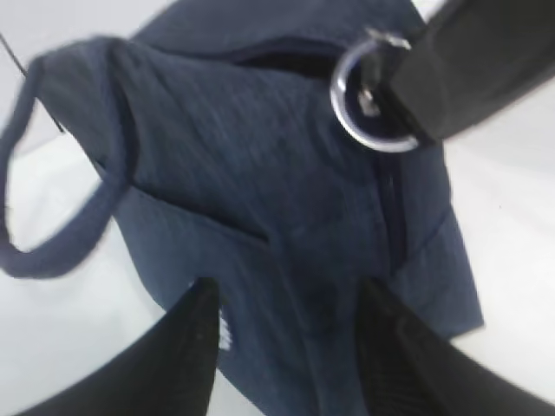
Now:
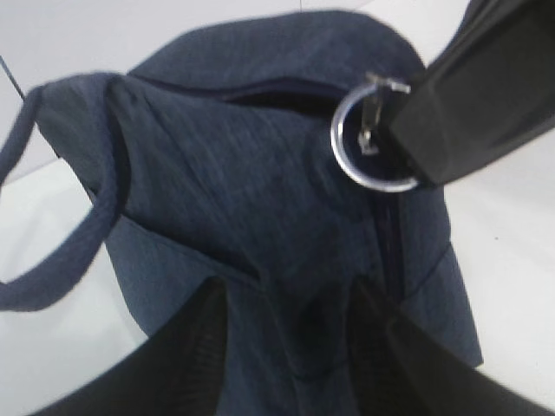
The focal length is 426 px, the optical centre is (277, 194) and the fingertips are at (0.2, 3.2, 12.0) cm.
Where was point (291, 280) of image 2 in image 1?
[300, 241]
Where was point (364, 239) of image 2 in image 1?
[368, 203]
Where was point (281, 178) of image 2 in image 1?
[285, 140]
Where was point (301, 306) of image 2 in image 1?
[312, 271]
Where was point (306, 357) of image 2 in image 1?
[315, 316]
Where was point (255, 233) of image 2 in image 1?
[262, 196]
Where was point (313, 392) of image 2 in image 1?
[323, 348]
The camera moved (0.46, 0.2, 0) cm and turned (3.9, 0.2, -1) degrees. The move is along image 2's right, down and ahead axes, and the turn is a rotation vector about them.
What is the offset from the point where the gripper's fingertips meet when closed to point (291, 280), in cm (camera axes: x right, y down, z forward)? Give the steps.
Same point in image 1: (300, 241)
Lens distortion: small
Without the rotation = (300, 241) rotated by (-3.9, -0.2, 1) degrees = (298, 271)
Parallax in y = 271 - 280 = -9 px, too small to triangulate
Depth ≈ 12.3 cm
Right of the camera = (x - centre x) × depth / focal length = (291 - 277) × 12.3 / 426 = 0.4 cm
Down from the camera = (y - centre y) × depth / focal length = (280 - 194) × 12.3 / 426 = 2.5 cm
From the fingertips = (right, down, depth) - fingertips = (0.4, 2.5, 12.3) - (0.2, 3.2, 12.0) = (0.2, -0.7, 0.3) cm
Is that point where the fingertips would close? yes
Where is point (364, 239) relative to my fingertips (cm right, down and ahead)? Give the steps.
Same point in image 1: (368, 203)
Lens distortion: small
Without the rotation = (368, 203) rotated by (-3.9, -0.2, 1) degrees = (366, 234)
Parallax in y = 234 - 239 = -5 px, too small to triangulate
Depth ≈ 13.0 cm
Right of the camera = (x - centre x) × depth / focal length = (364 - 277) × 13.0 / 426 = 2.7 cm
Down from the camera = (y - centre y) × depth / focal length = (239 - 194) × 13.0 / 426 = 1.4 cm
From the fingertips = (right, down, depth) - fingertips = (2.7, 1.4, 13.0) - (0.2, 3.2, 12.0) = (2.5, -1.8, 1.0) cm
Is that point where the fingertips would close? no
